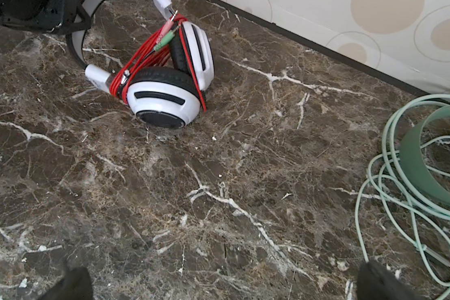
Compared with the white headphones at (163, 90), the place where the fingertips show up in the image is lower.
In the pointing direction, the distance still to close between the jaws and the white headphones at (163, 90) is 26.0 centimetres.
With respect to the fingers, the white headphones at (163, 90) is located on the left.
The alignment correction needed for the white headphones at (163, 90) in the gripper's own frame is 7.4 centimetres to the left and 3.4 centimetres down.
